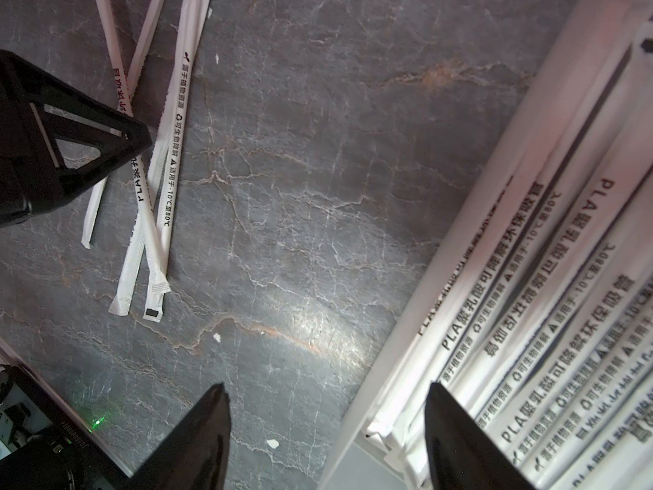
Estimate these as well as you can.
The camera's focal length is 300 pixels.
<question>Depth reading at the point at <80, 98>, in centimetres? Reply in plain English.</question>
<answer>Roughly 16.1 cm.</answer>
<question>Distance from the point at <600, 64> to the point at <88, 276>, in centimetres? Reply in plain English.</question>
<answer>The distance is about 36.0 cm.</answer>
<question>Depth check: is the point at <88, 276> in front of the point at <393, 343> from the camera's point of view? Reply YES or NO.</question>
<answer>NO</answer>
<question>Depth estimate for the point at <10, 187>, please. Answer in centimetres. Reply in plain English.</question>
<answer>It's 12.3 cm away.</answer>
